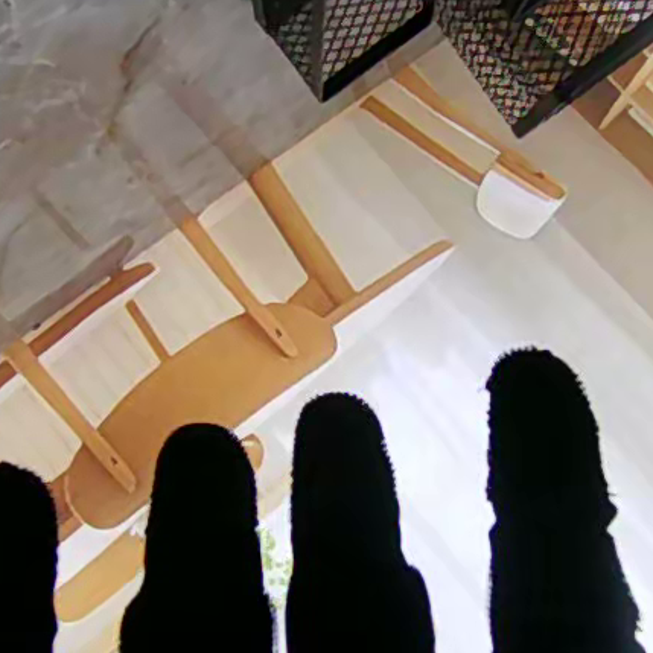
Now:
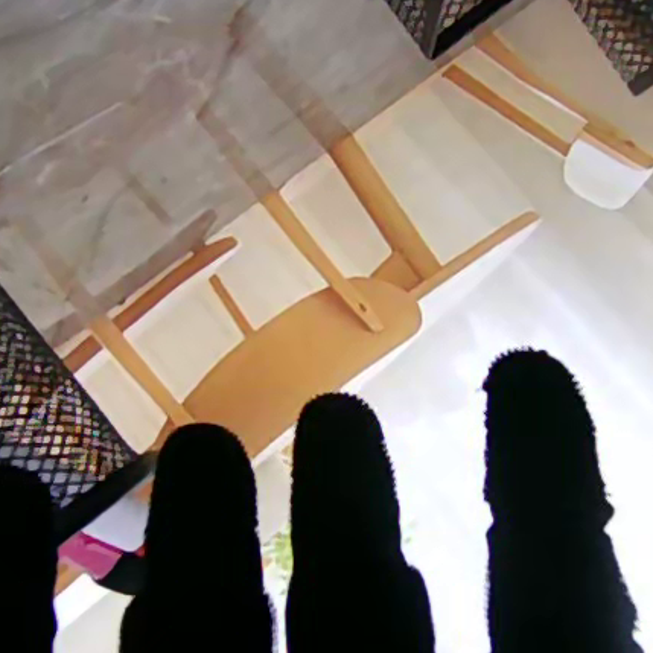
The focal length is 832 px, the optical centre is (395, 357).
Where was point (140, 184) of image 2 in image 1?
[55, 211]
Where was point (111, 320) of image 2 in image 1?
[27, 345]
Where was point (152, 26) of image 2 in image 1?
[36, 69]
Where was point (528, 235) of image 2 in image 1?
[442, 262]
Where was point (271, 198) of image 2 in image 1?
[189, 224]
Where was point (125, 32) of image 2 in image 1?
[6, 76]
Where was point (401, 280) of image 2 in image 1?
[316, 306]
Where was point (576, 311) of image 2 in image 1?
[487, 337]
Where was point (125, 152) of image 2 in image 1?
[25, 184]
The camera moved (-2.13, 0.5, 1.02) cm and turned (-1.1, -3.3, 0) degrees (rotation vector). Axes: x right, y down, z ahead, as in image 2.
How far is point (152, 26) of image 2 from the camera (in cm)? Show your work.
Match in image 1: (36, 69)
Lens distortion: small
With the camera's turn undone = (36, 69) rotated by (1.1, 3.3, 0) degrees = (89, 58)
Disparity in x = 89 − 152 = -63 px
Pixels from centre = 89 − 395 = -306 px
Depth = (focal length × move right − pixels from centre × move ahead) / disparity = (832 × (-2.13) − (-306) × 1.02) / (-63) = (-1772.16 − (-312.12)) / (-63) = -1460.04 / (-63) = 23.2 cm
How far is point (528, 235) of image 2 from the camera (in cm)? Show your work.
Match in image 1: (442, 262)
Lens distortion: small
With the camera's turn undone = (442, 262) rotated by (1.1, 3.3, 0) degrees = (490, 245)
Disparity in x = 490 − 528 = -38 px
Pixels from centre = 490 − 395 = 95 px
Depth = (focal length × move right − pixels from centre × move ahead) / disparity = (832 × (-2.13) − 95 × 1.02) / (-38) = (-1772.16 − 96.9) / (-38) = -1869.06 / (-38) = 49.2 cm
